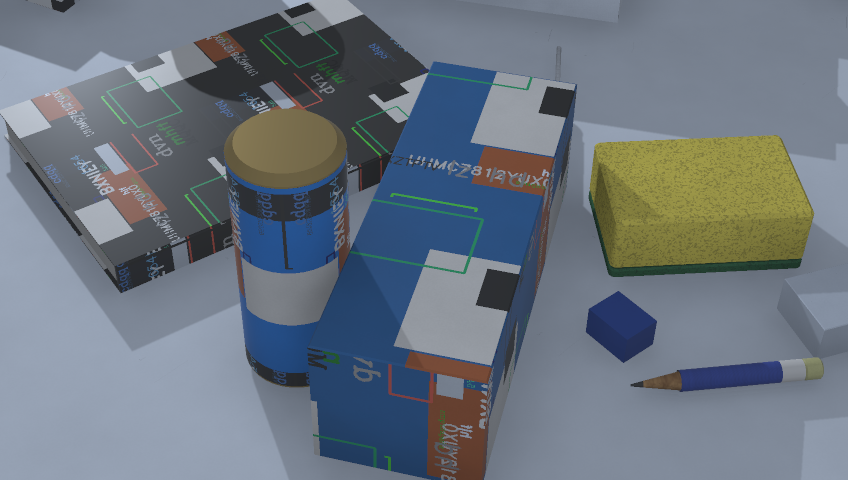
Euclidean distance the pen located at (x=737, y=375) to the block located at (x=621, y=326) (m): 0.060
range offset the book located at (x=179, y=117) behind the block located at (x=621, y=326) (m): 0.116
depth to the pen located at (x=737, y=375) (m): 0.659
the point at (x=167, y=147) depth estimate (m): 0.768
